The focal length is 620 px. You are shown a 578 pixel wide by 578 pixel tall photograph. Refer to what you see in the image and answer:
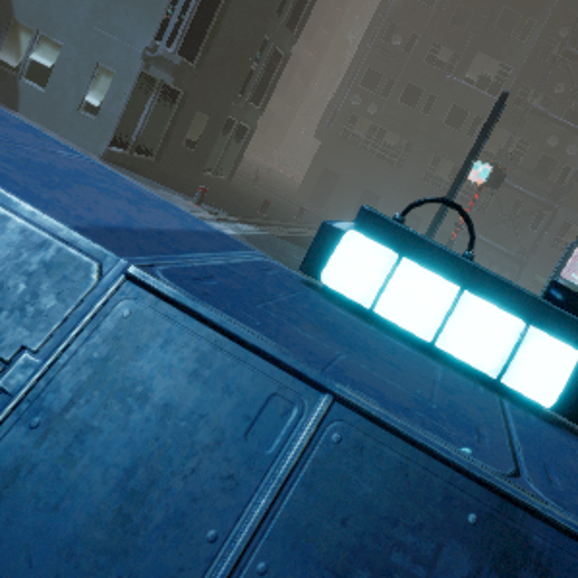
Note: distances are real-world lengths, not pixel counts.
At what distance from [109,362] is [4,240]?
48cm

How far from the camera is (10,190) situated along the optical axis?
188cm

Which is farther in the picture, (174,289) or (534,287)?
(534,287)

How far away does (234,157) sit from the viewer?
24.8 metres

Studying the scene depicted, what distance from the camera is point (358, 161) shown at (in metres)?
39.4

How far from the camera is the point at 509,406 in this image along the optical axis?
7.65ft

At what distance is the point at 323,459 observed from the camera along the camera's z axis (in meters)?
1.52

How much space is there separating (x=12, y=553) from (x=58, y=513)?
12cm

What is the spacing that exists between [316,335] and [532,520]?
0.83 meters

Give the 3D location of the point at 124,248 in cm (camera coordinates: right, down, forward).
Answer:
(-48, -12, 187)

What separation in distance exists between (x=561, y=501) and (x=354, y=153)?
3909 centimetres

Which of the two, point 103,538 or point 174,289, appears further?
point 174,289

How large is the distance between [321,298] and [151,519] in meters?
1.31

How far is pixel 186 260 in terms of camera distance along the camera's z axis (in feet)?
6.87

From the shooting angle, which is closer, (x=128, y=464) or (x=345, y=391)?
(x=128, y=464)

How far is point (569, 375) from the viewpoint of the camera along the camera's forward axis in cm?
235

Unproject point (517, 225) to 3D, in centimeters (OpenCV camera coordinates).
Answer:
(1363, -377, 3592)

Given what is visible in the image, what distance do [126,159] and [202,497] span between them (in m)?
17.2

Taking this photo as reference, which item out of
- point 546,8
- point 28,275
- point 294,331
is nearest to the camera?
point 28,275

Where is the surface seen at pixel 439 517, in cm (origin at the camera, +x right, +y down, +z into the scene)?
(37, 55, 147)

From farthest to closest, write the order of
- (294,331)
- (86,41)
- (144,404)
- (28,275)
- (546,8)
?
(546,8) > (86,41) > (294,331) > (28,275) > (144,404)

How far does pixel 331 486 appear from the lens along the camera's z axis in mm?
1490

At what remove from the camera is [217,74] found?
21749mm
